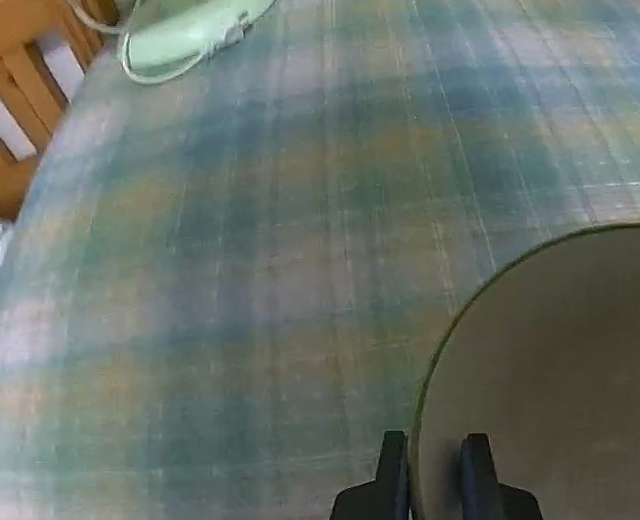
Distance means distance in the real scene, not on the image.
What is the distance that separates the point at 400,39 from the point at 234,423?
308mm

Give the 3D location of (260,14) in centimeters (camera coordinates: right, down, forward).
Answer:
(-6.8, -23.4, 43.0)

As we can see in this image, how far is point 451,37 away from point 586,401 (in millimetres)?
327

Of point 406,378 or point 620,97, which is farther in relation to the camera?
point 620,97

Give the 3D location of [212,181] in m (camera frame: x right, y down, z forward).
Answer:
(-0.071, -0.051, 0.310)

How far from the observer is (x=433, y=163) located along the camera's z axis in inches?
11.05

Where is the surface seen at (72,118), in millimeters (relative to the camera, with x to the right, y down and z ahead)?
(-238, -135, 408)

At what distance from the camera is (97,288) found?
0.28m

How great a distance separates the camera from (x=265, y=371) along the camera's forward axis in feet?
0.76

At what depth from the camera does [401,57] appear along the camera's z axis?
13.73 inches

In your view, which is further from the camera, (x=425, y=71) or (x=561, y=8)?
(x=561, y=8)

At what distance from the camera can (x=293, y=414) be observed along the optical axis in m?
0.21

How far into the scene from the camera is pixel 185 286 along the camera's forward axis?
10.57 inches

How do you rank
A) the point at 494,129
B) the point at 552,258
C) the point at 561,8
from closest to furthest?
1. the point at 552,258
2. the point at 494,129
3. the point at 561,8

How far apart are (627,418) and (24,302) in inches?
13.62

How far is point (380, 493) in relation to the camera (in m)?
0.09

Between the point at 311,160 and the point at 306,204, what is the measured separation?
0.04 m

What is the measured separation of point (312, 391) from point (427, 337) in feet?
0.19

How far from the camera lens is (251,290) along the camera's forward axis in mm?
257

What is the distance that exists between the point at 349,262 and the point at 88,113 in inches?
12.21

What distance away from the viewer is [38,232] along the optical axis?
330 millimetres

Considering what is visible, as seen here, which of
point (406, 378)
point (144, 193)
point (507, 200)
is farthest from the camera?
point (144, 193)
